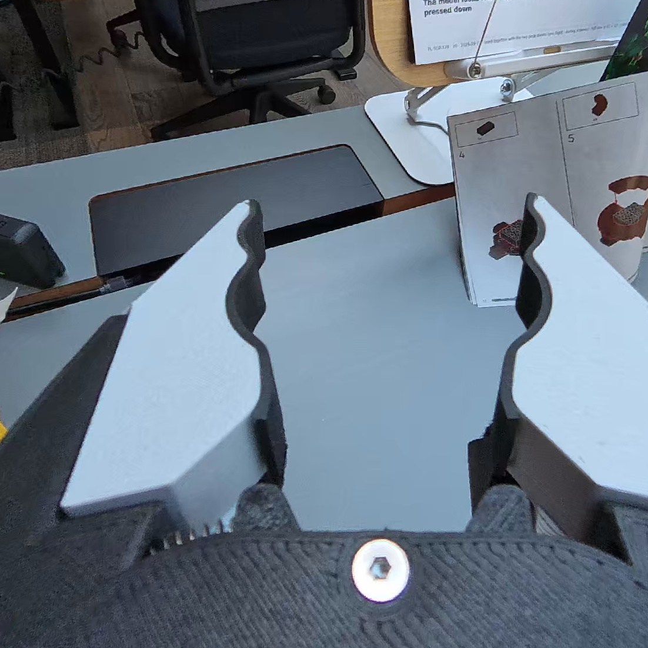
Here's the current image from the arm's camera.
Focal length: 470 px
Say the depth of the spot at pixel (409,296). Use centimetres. I'd say 39.5 centimetres.
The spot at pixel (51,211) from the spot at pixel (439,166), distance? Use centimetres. My estimate is 36.6 centimetres.
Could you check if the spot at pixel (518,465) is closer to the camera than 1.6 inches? No.
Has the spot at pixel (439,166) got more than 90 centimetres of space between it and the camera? No.
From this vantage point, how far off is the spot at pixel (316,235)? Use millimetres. Its depth is about 455 millimetres.
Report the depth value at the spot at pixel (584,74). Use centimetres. It's 58.4 centimetres away.
